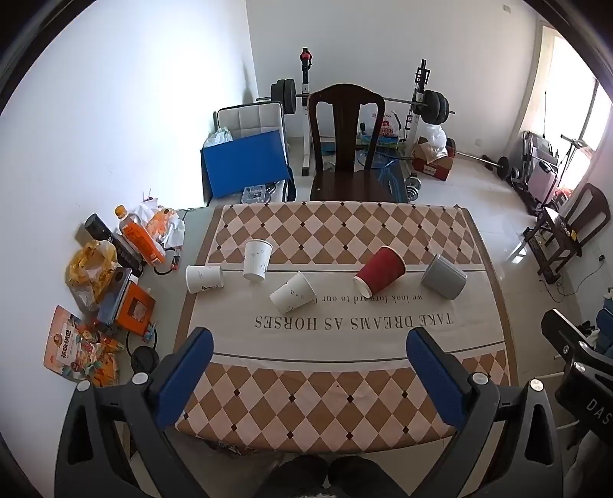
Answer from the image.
- the grey cup at column 444, row 277 z-depth: 19.7in
- camera-to-orange bottle at column 138, row 235 distance: 20.7in
- depth order pixel column 409, row 256 vs the checkered tablecloth at column 345, row 383 - farther: Pixel column 409, row 256
- the dark wooden chair at column 346, row 149 distance from lens: 49.9in
- the red cup at column 380, row 276 camera range: 20.5in
- more distant of pixel column 390, row 350 / pixel column 239, row 84: Pixel column 239, row 84
